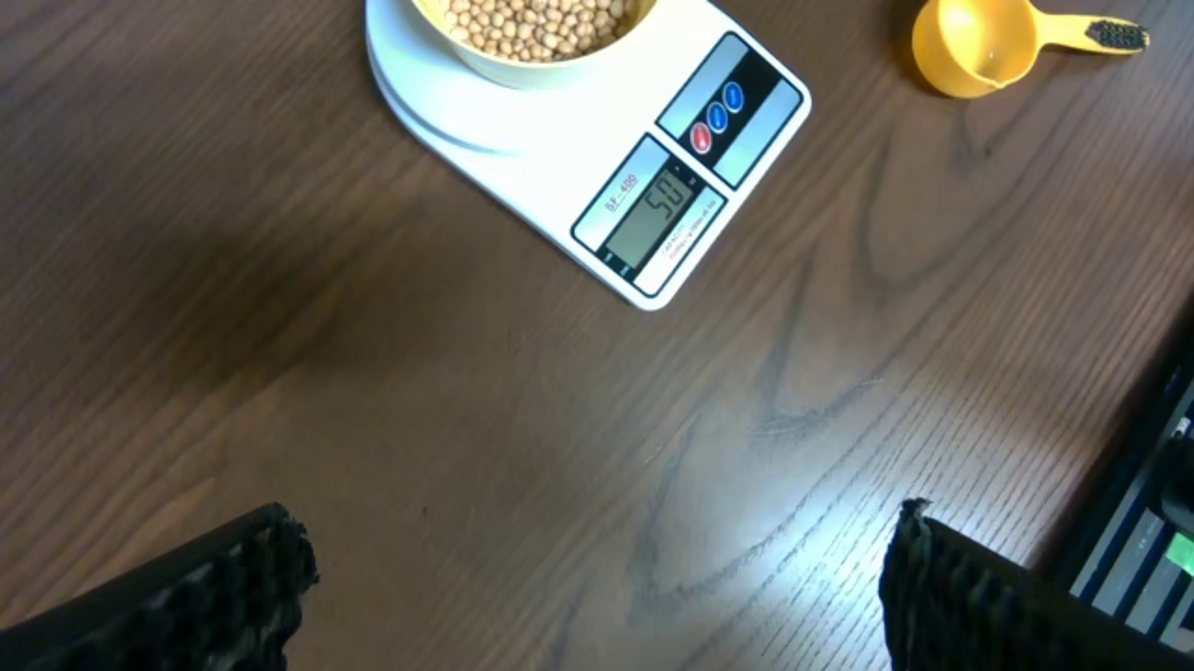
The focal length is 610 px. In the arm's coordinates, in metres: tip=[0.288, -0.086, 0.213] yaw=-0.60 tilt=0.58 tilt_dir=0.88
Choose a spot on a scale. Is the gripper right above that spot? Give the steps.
Scale: at (624, 157)
Where the gripper would land: (576, 453)
Gap right in the picture ≈ 0.022 m
Gap up in the picture ≈ 0.149 m
Picture right, in the arm's axes = (cos(yaw), sin(yaw)) = (cos(-0.60), sin(-0.60)) = (0.825, -0.565)
Picture up, in the arm's axes = (-sin(yaw), cos(yaw)) = (0.565, 0.825)
Move = gap right × picture right + gap up × picture up = 0.022 × (0.825, -0.565) + 0.149 × (0.565, 0.825) = (0.102, 0.110) m
Goal = tip + move = (0.288, -0.086) + (0.102, 0.110) = (0.390, 0.024) m
Distance to move = √(0.102² + 0.110²) = 0.150 m
Lined up (within 0.02 m)? 0.150 ≥ 0.02, so no
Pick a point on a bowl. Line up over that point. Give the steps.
Bowl: at (519, 75)
Where the gripper would land: (576, 453)
Gap right in the picture ≈ -0.028 m
Gap up in the picture ≈ 0.165 m
Picture right, in the arm's axes = (cos(yaw), sin(yaw)) = (cos(-0.60), sin(-0.60)) = (0.825, -0.565)
Picture up, in the arm's axes = (-sin(yaw), cos(yaw)) = (0.565, 0.825)
Move = gap right × picture right + gap up × picture up = -0.028 × (0.825, -0.565) + 0.165 × (0.565, 0.825) = (0.070, 0.152) m
Goal = tip + move = (0.288, -0.086) + (0.070, 0.152) = (0.358, 0.066) m
Distance to move = √(0.070² + 0.152²) = 0.167 m
Lined up already (within 0.02 m)? 0.167 ≥ 0.02, so no
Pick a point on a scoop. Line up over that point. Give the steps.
Scoop: at (980, 38)
Where the gripper would land: (576, 453)
Gap right in the picture ≈ 0.223 m
Gap up in the picture ≈ 0.232 m
Picture right, in the arm's axes = (cos(yaw), sin(yaw)) = (cos(-0.60), sin(-0.60)) = (0.825, -0.565)
Picture up, in the arm's axes = (-sin(yaw), cos(yaw)) = (0.565, 0.825)
Move = gap right × picture right + gap up × picture up = 0.223 × (0.825, -0.565) + 0.232 × (0.565, 0.825) = (0.315, 0.065) m
Goal = tip + move = (0.288, -0.086) + (0.315, 0.065) = (0.603, -0.021) m
Distance to move = √(0.315² + 0.065²) = 0.322 m
Lined up already (within 0.02 m)? 0.322 ≥ 0.02, so no
